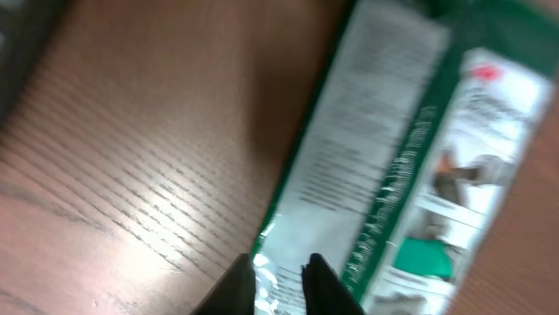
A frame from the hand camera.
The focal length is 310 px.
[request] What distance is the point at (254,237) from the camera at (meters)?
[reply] 0.186
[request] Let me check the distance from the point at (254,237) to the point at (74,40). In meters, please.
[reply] 0.145
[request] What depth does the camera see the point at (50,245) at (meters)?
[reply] 0.174
